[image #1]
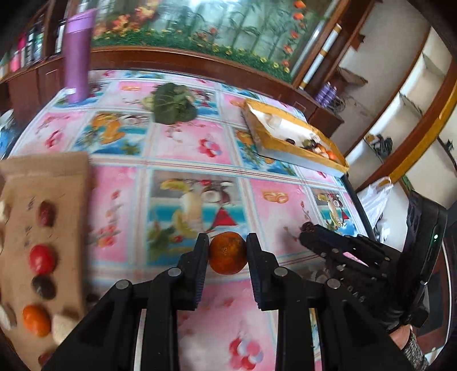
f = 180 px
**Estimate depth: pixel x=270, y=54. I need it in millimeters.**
1004 millimeters

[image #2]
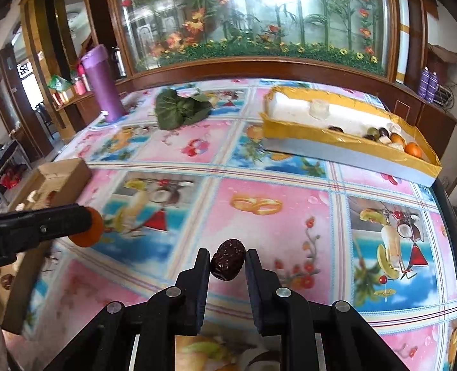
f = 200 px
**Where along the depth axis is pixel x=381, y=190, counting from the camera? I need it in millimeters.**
194 millimeters

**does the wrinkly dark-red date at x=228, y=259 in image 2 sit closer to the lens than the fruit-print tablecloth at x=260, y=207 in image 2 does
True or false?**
true

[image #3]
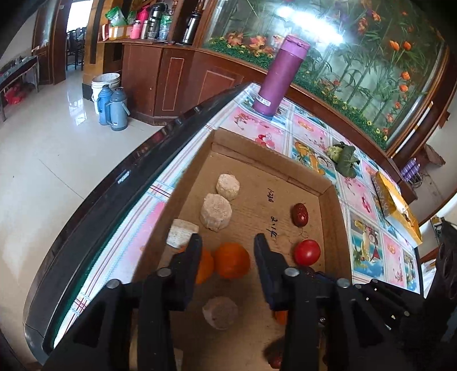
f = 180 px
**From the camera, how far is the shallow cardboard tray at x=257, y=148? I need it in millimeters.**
240 millimeters

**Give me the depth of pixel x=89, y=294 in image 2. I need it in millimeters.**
137 millimeters

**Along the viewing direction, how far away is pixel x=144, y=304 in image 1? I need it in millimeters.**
63 millimeters

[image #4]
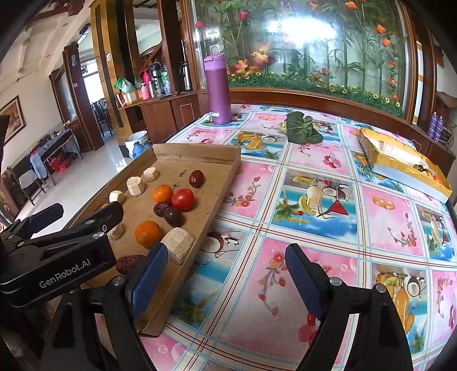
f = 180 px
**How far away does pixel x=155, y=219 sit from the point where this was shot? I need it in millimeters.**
235 millimeters

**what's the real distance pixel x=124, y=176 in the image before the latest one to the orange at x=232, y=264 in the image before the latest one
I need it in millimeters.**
154 millimeters

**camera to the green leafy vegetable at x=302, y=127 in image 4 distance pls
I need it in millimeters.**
361 millimeters

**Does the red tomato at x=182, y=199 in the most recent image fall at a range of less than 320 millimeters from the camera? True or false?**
true

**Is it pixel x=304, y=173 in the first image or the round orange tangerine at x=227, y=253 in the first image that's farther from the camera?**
pixel x=304, y=173 in the first image

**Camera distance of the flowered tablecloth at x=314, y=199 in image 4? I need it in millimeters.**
237 millimeters

